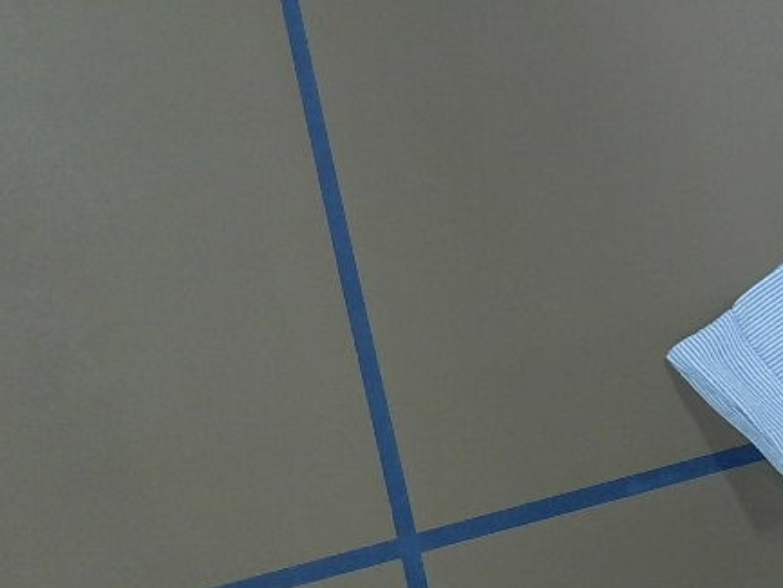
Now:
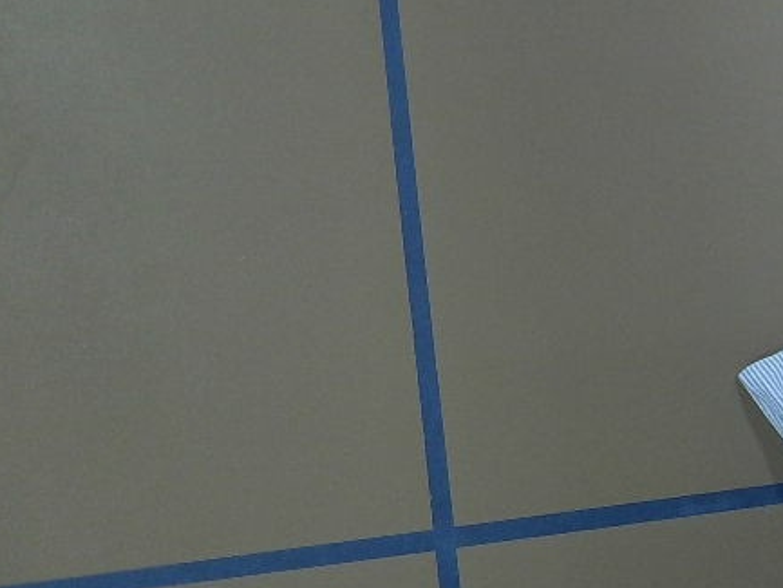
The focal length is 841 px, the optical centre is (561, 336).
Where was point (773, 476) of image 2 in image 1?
[709, 446]
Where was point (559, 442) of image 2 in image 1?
[506, 440]
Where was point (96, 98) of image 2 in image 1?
[36, 176]
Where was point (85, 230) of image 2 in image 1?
[39, 300]
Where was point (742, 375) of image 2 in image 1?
[669, 355]
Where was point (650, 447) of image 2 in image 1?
[591, 434]
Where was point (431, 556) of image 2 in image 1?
[398, 564]
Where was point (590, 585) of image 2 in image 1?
[550, 570]
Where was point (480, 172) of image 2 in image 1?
[402, 199]
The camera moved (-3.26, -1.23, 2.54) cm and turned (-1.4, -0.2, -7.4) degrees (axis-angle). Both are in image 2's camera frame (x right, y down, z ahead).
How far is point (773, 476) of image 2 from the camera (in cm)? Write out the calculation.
Same point in image 1: (709, 446)
Lens distortion: small
With the camera's turn undone = (709, 446) rotated by (1.4, 0.2, 7.4) degrees = (698, 444)
Shift in x = 698 - 773 = -75 px
Pixels from centre = 698 - 561 = 137 px
Depth = (focal length * move right - pixels from centre * move ahead) / shift = (841 * (-3.26) - 137 * 2.54) / (-75) = (-2741.66 - 347.98) / (-75) = -3089.64 / (-75) = 41.2 cm
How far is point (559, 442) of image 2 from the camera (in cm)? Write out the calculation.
Same point in image 1: (506, 440)
Lens distortion: small
With the camera's turn undone = (506, 440) rotated by (1.4, 0.2, 7.4) degrees = (498, 412)
Shift in x = 498 - 559 = -61 px
Pixels from centre = 498 - 561 = -63 px
Depth = (focal length * move right - pixels from centre * move ahead) / shift = (841 * (-3.26) - (-63) * 2.54) / (-61) = (-2741.66 - (-160.02)) / (-61) = -2581.64 / (-61) = 42.3 cm
